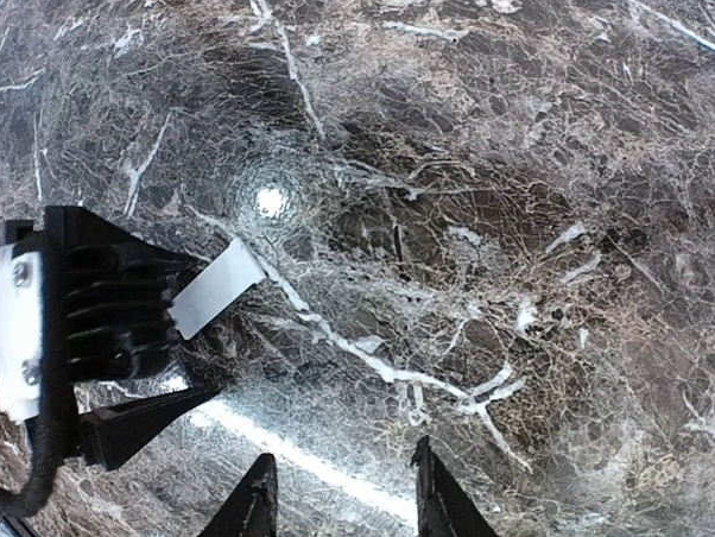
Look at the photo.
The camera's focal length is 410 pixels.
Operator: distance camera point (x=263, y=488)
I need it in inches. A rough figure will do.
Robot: 3 inches
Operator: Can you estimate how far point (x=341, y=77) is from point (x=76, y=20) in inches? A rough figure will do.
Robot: 11 inches
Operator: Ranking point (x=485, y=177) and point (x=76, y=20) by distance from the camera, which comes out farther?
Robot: point (x=76, y=20)
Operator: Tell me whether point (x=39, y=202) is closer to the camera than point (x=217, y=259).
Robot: nope
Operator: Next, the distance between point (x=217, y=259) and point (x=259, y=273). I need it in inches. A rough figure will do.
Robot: 1 inch
